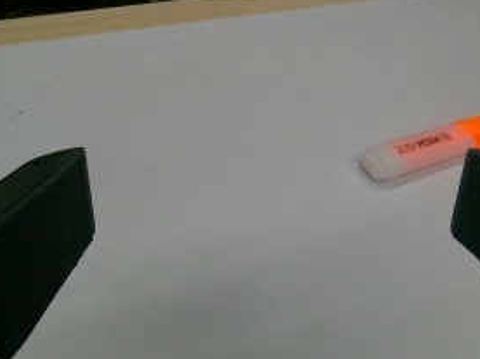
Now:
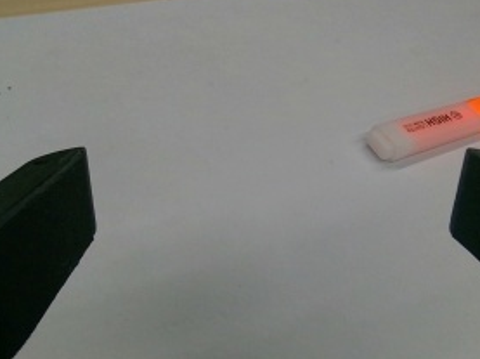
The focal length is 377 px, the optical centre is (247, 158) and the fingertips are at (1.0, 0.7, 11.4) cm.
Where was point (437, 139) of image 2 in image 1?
[428, 160]
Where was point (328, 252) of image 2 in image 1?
[324, 268]
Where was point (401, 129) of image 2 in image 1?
[393, 151]
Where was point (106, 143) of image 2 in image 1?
[112, 164]
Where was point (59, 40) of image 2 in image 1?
[67, 66]
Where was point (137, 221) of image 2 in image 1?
[139, 238]
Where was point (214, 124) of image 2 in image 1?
[214, 145]
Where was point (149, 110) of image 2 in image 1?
[153, 132]
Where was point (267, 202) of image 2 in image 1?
[265, 220]
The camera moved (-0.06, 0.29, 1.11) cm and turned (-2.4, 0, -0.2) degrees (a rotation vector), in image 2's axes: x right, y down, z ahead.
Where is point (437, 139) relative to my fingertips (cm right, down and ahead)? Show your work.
Match in image 1: (428, 160)
Lens distortion: small
Corrected for the turn = (428, 160) rotated by (2.4, 0, 0.2) degrees = (428, 145)
Disparity in x = 428 − 437 = -9 px, too small to triangulate
Estimated depth ≈ 23.5 cm
Right of the camera = (x − centre x) × depth / focal length = (437 − 247) × 23.5 / 377 = 11.8 cm
Down from the camera = (y − centre y) × depth / focal length = (139 − 158) × 23.5 / 377 = -1.2 cm
Offset = (right, down, depth) − fingertips = (11.8, -1.2, 23.5) − (1.0, 0.7, 11.4) = (10.8, -1.9, 12.1) cm
Between the fingers? no
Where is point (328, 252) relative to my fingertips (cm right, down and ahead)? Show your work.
Match in image 1: (324, 268)
Lens distortion: small
Corrected for the turn = (324, 268) rotated by (2.4, 0, 0.2) degrees = (323, 251)
Disparity in x = 323 − 328 = -5 px, too small to triangulate
Estimated depth ≈ 18.9 cm
Right of the camera = (x − centre x) × depth / focal length = (328 − 247) × 18.9 / 377 = 4.1 cm
Down from the camera = (y − centre y) × depth / focal length = (252 − 158) × 18.9 / 377 = 4.7 cm
Offset = (right, down, depth) − fingertips = (4.1, 4.7, 18.9) − (1.0, 0.7, 11.4) = (3.1, 4.0, 7.5) cm
Between the fingers? no
